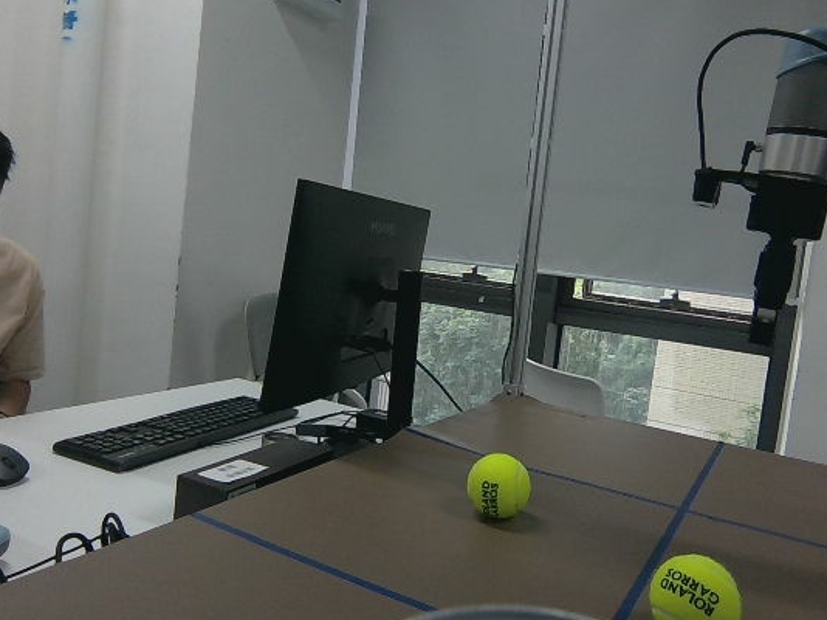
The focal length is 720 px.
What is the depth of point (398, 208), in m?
1.248
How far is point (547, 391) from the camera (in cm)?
212.0
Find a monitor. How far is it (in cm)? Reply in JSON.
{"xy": [350, 281], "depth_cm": 111.1}
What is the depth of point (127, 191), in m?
2.235
